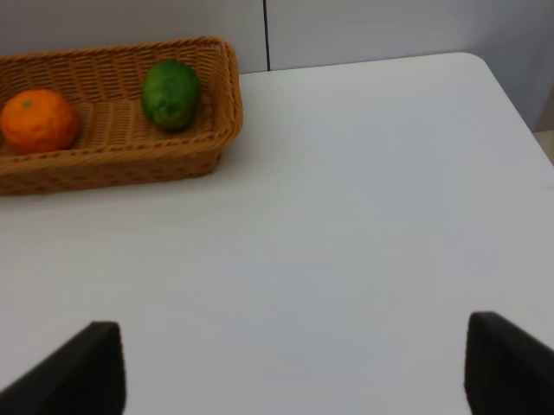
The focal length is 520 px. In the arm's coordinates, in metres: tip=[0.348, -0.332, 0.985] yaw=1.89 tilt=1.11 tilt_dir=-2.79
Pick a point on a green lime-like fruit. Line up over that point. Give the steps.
Green lime-like fruit: pixel (171, 82)
Spot straight below the gripper: below the image
Error right in the image ≈ -0.111 m
Error up in the image ≈ 0.357 m
Image right, in the arm's axes = (cos(yaw), sin(yaw)) = (cos(1.89), sin(1.89)) = (-0.314, 0.949)
Image up, in the arm's axes = (-sin(yaw), cos(yaw)) = (-0.949, -0.314)
Move = error right · image right + error up · image up = -0.111 · (-0.314, 0.949) + 0.357 · (-0.949, -0.314) = (-0.304, -0.217) m
New position = tip + move = (0.348, -0.332) + (-0.304, -0.217) = (0.044, -0.549) m
Length of the move = √((-0.304)² + (-0.217)²) = 0.374 m
Already lined up (within 0.02 m)? 0.374 ≥ 0.02, so no
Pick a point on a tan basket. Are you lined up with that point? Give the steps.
Tan basket: pixel (118, 149)
Spot straight below the gripper: below the image
Error right in the image ≈ -0.149 m
Error up in the image ≈ 0.279 m
Image right, in the arm's axes = (cos(yaw), sin(yaw)) = (cos(1.89), sin(1.89)) = (-0.314, 0.949)
Image up, in the arm's axes = (-sin(yaw), cos(yaw)) = (-0.949, -0.314)
Move = error right · image right + error up · image up = -0.149 · (-0.314, 0.949) + 0.279 · (-0.949, -0.314) = (-0.218, -0.229) m
New position = tip + move = (0.348, -0.332) + (-0.218, -0.229) = (0.130, -0.561) m
Length of the move = √((-0.218)² + (-0.229)²) = 0.316 m
Lined up (within 0.02 m)? 0.316 ≥ 0.02, so no
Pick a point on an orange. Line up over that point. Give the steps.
Orange: pixel (39, 123)
Spot straight below the gripper: below the image
Error right in the image ≈ -0.229 m
Error up in the image ≈ 0.320 m
Image right, in the arm's axes = (cos(yaw), sin(yaw)) = (cos(1.89), sin(1.89)) = (-0.314, 0.949)
Image up, in the arm's axes = (-sin(yaw), cos(yaw)) = (-0.949, -0.314)
Move = error right · image right + error up · image up = -0.229 · (-0.314, 0.949) + 0.320 · (-0.949, -0.314) = (-0.232, -0.318) m
New position = tip + move = (0.348, -0.332) + (-0.232, -0.318) = (0.116, -0.650) m
Length of the move = √((-0.232)² + (-0.318)²) = 0.394 m
Already lined up (within 0.02 m)? 0.394 ≥ 0.02, so no
